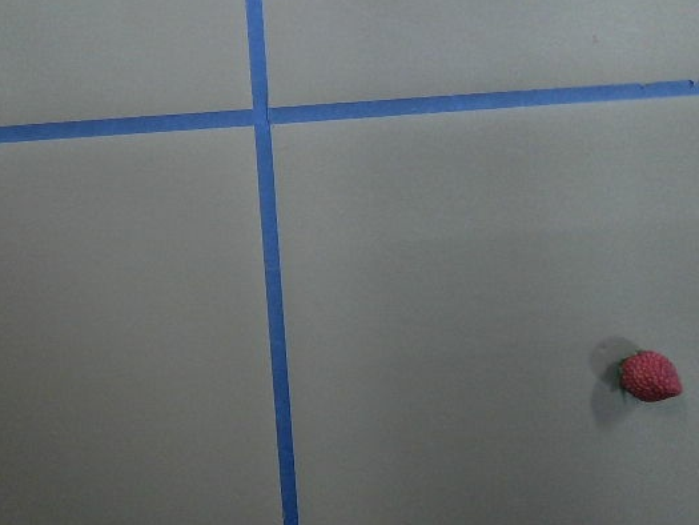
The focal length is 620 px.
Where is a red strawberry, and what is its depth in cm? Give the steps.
Location: (650, 377)
Edge pixels: (651, 352), (651, 401)
Apparent size = 401 - 352 = 49 px
True size ≈ 2.9 cm
Distance = focal length × true size / apparent size = 620 × 2.9 / 49 = 36.7 cm
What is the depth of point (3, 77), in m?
0.37
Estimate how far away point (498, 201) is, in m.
0.38
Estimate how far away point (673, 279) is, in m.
0.39
